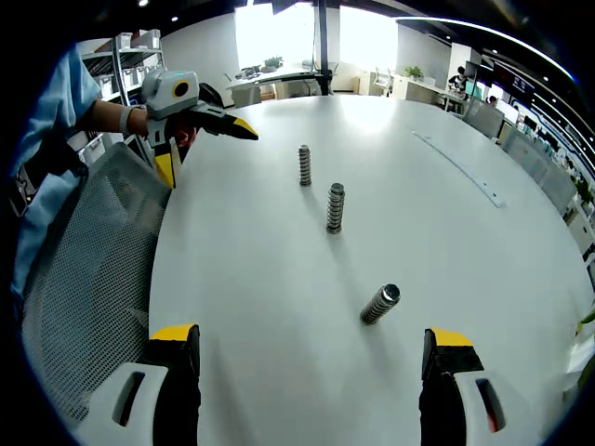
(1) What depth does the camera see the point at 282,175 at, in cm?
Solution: It's 29.1 centimeters away.
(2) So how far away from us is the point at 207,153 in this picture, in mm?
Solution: Roughly 367 millimeters.
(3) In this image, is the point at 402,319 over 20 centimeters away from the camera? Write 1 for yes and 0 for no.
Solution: 0
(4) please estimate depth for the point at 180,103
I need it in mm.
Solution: Roughly 191 millimeters.
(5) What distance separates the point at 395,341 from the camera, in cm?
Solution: It's roughly 14.4 centimeters from the lens.
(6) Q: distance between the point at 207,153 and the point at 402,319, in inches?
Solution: Approximately 17.8 inches.
